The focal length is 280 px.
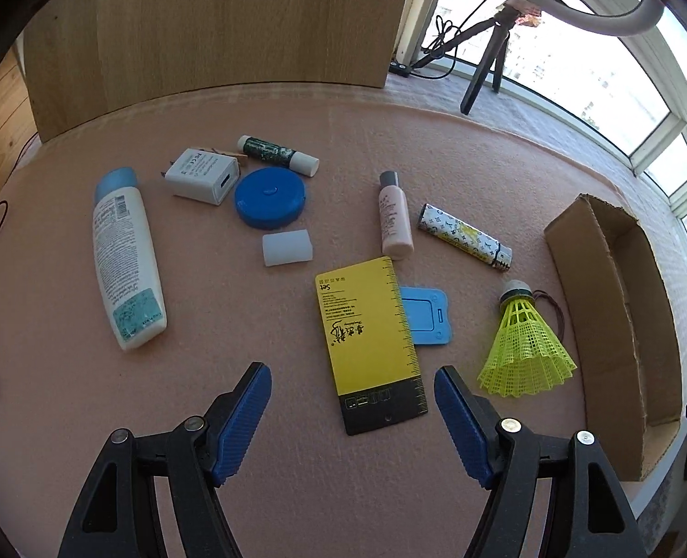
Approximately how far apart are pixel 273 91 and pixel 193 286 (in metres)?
0.245

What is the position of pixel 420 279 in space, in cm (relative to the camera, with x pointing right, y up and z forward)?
(5.1, 0.0, 18.3)

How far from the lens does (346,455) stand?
0.132 m

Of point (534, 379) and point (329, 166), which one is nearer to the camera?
point (534, 379)

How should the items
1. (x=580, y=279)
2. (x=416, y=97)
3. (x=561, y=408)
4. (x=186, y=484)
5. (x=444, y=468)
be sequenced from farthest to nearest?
(x=416, y=97) > (x=580, y=279) > (x=561, y=408) > (x=444, y=468) > (x=186, y=484)

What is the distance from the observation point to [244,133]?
0.225 m

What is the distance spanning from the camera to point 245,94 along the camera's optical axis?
0.846ft

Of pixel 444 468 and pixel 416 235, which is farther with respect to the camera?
pixel 416 235

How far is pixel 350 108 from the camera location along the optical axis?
0.856ft

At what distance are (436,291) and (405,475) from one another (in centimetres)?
11.7

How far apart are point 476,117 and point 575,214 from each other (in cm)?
21.3

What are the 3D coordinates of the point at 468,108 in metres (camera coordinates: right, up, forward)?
(0.166, 0.233, 0.303)

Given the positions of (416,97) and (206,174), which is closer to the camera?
(206,174)

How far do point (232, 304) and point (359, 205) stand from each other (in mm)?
113

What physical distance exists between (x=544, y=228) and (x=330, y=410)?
0.867 ft

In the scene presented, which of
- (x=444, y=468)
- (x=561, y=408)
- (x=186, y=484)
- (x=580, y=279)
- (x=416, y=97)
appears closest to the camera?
(x=186, y=484)

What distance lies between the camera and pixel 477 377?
0.527ft

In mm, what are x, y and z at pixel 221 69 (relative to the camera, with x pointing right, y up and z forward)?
(-148, 253, 245)

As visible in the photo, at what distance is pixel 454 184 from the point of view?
0.761 ft

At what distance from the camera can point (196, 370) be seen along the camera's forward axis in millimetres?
139

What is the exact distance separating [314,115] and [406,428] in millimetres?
279

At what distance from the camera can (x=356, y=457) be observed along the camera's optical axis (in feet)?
0.432

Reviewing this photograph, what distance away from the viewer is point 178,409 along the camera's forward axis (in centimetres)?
12.8
